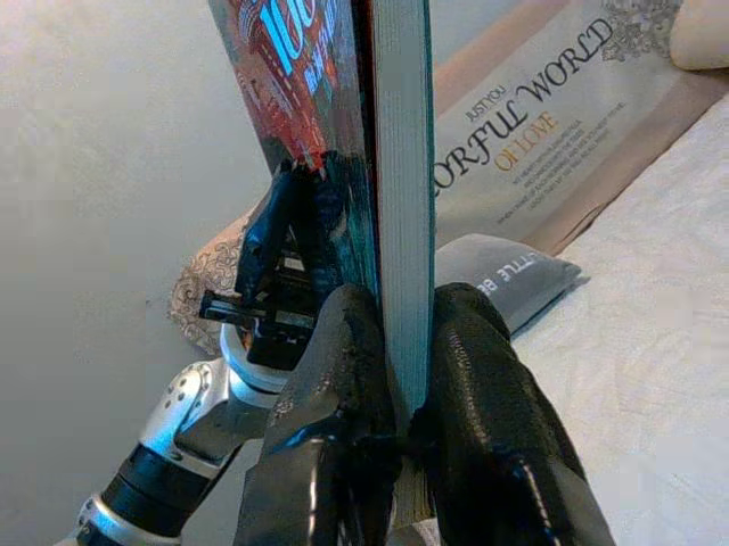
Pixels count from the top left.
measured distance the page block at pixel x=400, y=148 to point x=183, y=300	103.8cm
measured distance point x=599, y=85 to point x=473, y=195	40.3cm
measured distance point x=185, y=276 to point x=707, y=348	93.0cm
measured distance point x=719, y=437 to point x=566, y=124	82.2cm
